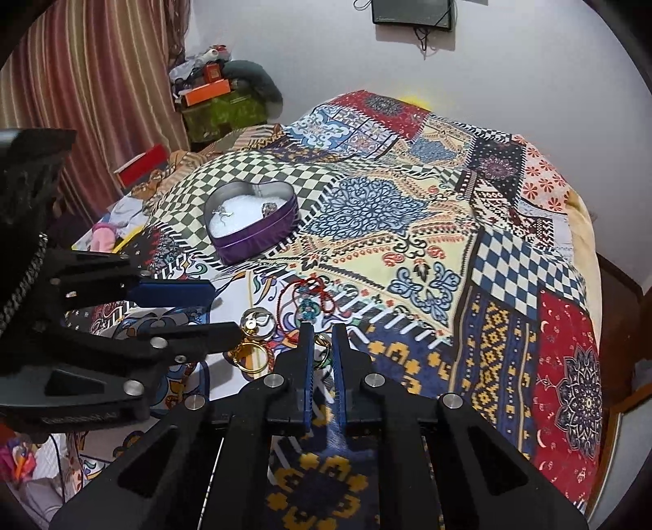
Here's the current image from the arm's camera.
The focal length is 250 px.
Prompt: Let me check the distance from the purple heart-shaped tin near (253, 222) to the orange box near (205, 89). Reply in plain English.
Response: From the purple heart-shaped tin near (253, 222) to the orange box near (205, 89) it is 146.7 centimetres.

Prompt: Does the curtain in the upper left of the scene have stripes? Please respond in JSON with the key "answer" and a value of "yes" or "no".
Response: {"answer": "yes"}

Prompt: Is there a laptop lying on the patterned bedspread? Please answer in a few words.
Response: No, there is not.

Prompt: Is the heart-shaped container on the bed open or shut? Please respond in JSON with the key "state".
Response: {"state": "open"}

